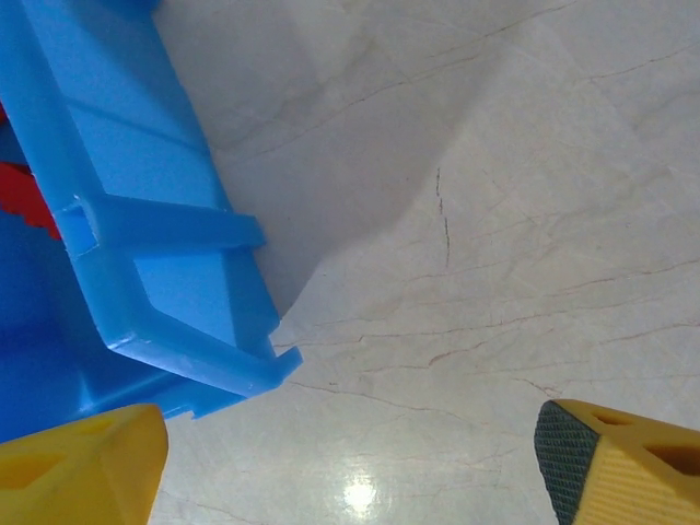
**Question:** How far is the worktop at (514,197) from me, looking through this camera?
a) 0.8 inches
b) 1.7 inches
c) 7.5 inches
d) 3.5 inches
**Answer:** c

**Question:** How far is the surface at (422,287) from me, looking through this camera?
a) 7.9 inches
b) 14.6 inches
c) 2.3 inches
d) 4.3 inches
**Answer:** a

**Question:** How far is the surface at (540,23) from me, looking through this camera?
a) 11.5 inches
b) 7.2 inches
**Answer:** b

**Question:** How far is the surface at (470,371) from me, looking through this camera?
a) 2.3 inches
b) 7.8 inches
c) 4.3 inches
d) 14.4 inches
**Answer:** b

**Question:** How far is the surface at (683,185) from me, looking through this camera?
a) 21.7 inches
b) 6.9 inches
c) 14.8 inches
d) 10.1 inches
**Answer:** b

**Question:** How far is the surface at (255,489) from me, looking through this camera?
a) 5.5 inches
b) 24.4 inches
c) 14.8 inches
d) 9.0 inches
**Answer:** d

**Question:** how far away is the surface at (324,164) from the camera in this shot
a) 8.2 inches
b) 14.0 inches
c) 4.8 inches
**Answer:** a

